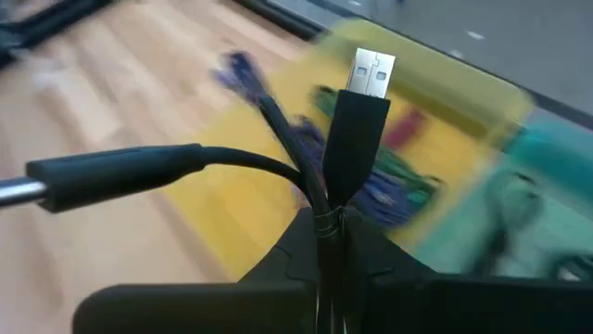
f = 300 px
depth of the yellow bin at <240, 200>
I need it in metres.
0.297
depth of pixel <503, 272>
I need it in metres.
0.227
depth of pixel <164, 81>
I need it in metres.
0.415
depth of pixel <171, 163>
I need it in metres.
0.068
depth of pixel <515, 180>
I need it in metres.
0.259
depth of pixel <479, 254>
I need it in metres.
0.235
